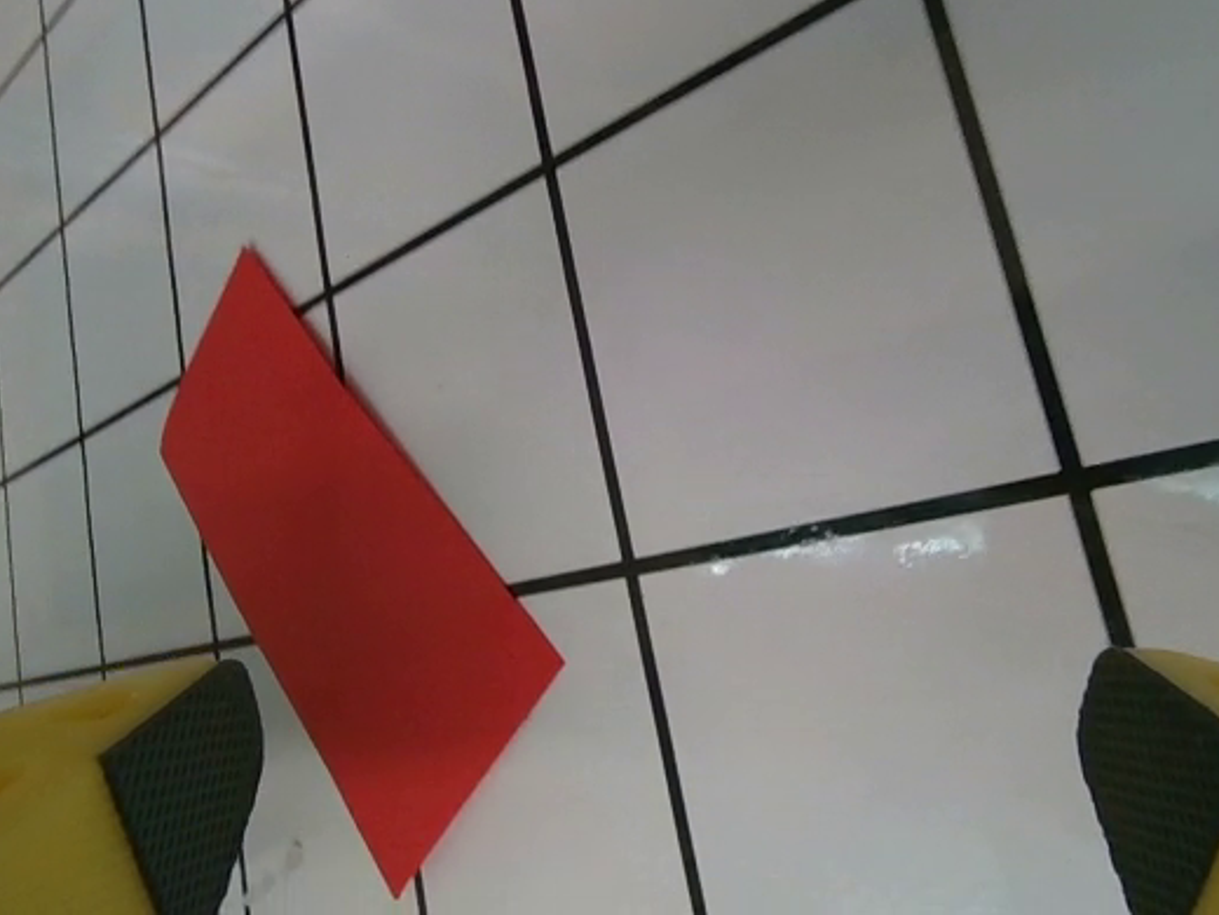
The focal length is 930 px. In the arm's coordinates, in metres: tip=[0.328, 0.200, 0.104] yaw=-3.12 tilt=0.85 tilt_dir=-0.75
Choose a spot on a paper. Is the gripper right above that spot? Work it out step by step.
Paper: at (345, 564)
Spot straight below the gripper: (992, 588)
Error right in the picture: about -0.195 m
Error up in the picture: about -0.009 m, ignoring height (the point only appears above the landing spot because of the viewpoint)
Picture right, in the arm's axes = (cos(yaw), sin(yaw)) = (cos(-3.12), sin(-3.12)) = (-1.000, -0.022)
Picture up, in the arm's axes = (-sin(yaw), cos(yaw)) = (0.022, -1.000)
Move = error right * picture right + error up * picture up = -0.195 * (-1.000, -0.022) + (-0.009) * (0.022, -1.000) = (0.195, 0.013) m
New position = tip + move = (0.328, 0.200) + (0.195, 0.013) = (0.523, 0.213) m
Length of the move = sqrt(0.195^2 + 0.013^2) = 0.195 m
Lined up (within 0.02 m)? 0.195 >= 0.02, so no
